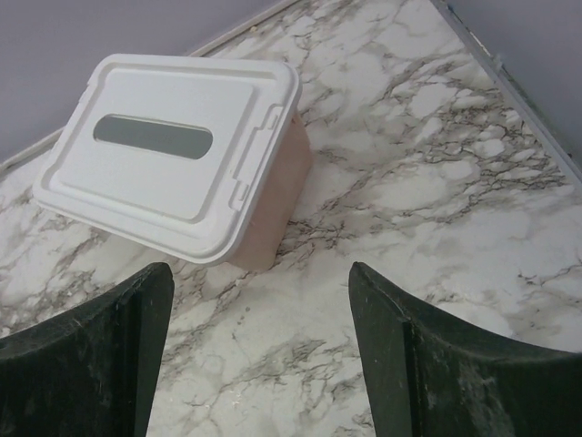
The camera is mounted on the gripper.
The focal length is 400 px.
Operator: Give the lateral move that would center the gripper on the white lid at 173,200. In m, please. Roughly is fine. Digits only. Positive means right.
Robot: -0.09
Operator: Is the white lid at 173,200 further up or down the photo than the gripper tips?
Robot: up
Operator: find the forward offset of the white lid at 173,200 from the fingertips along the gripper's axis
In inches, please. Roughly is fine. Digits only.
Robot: 7
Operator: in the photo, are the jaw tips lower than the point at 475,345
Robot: no
